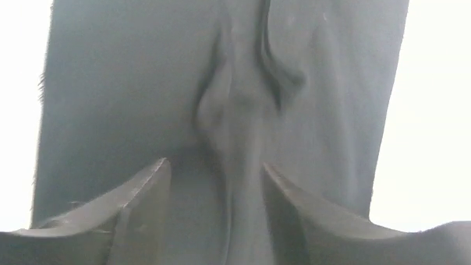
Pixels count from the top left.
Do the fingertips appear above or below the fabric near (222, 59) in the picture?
Below
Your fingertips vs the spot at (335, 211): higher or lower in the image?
Higher
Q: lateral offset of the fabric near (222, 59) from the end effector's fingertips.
Right by 0.5 centimetres
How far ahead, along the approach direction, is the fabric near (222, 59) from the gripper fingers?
6.3 centimetres
